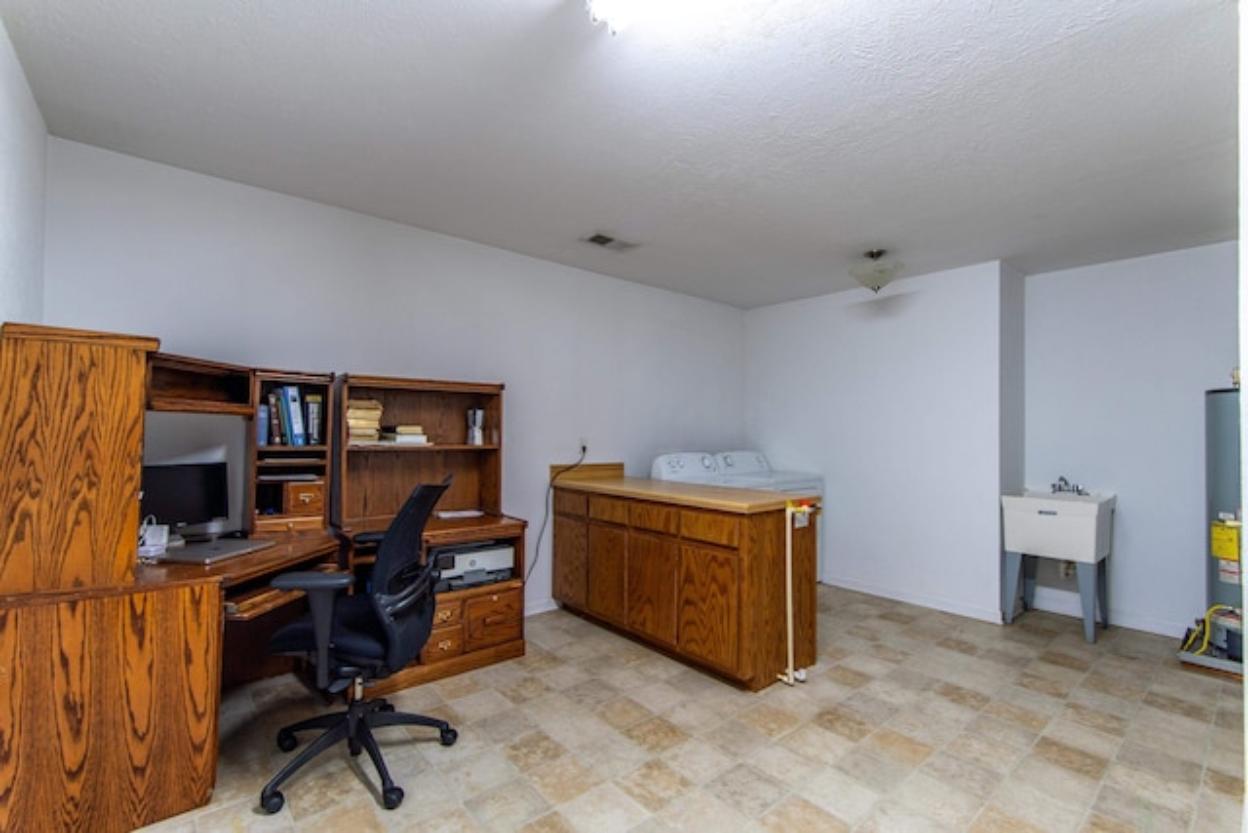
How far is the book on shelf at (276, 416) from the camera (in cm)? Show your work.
Opposite edges: (275, 388), (280, 444)
Physical span ≈ 26.8 cm
Span in the image = √((280 - 275)² + (444 - 388)²) = 56 px
Focal length ≈ 560 px
Distance from the camera = focal length · physical span / span in the image = 560 · 26.8 / 56 = 268.0 cm
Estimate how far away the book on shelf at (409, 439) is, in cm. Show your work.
Opposite edges: (380, 439), (431, 441)
Physical span ≈ 28.0 cm
Span in the image = √((431 - 380)² + (441 - 439)²) = 51 px
Distance from the camera = focal length · physical span / span in the image = 560 · 28.0 / 51 = 307.5 cm
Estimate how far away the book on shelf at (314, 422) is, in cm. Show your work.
Opposite edges: (313, 393), (313, 444)
Physical span ≈ 25.2 cm
Span in the image = 444 - 393 = 51 px
Distance from the camera = focal length · physical span / span in the image = 560 · 25.2 / 51 = 276.7 cm
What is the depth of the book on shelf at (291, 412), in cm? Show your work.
Opposite edges: (290, 385), (296, 446)
Physical span ≈ 29.2 cm
Span in the image = √((296 - 290)² + (446 - 385)²) = 61 px
Distance from the camera = focal length · physical span / span in the image = 560 · 29.2 / 61 = 268.1 cm
